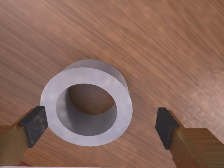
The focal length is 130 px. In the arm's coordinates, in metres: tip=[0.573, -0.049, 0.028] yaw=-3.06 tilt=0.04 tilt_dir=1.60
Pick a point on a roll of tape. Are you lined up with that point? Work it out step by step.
Roll of tape: at (79, 121)
Spot straight below the gripper: (105, 85)
Gap right in the image ≈ -0.040 m
Gap up in the image ≈ -0.049 m
Image right, in the arm's axes = (cos(yaw), sin(yaw)) = (cos(-3.06), sin(-3.06)) = (-0.997, -0.082)
Image up, in the arm's axes = (-sin(yaw), cos(yaw)) = (0.082, -0.997)
Move = gap right × image right + gap up × image up = -0.040 × (-0.997, -0.082) + (-0.049) × (0.082, -0.997) = (0.036, 0.052) m
Goal = tip + move = (0.573, -0.049) + (0.036, 0.052) = (0.609, 0.003) m
Length of the move = √(0.036² + 0.052²) = 0.063 m
Lined up (within 0.02 m)? 0.063 ≥ 0.02, so no
